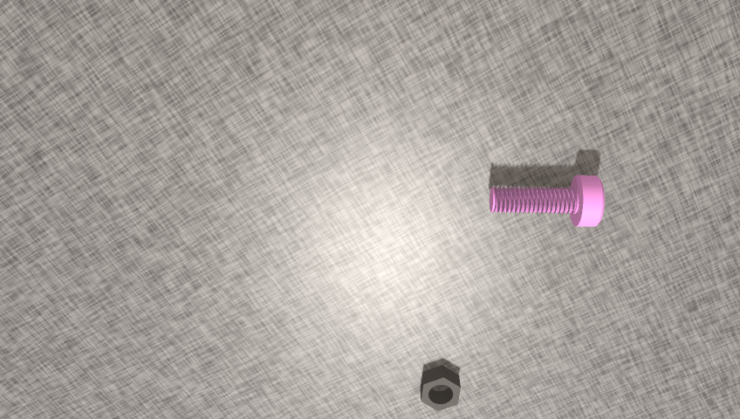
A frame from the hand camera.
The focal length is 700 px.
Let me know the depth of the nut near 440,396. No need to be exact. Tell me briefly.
Roughly 49 centimetres from the viewpoint.
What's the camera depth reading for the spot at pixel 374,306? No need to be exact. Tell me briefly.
Approximately 47 centimetres.
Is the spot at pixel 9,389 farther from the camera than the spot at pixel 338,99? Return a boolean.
true
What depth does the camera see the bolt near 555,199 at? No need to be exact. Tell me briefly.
Estimated at 41 centimetres.
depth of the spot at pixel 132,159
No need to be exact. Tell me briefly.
Close to 42 centimetres.
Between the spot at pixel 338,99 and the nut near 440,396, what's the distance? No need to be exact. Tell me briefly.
Somewhere around 22 centimetres.
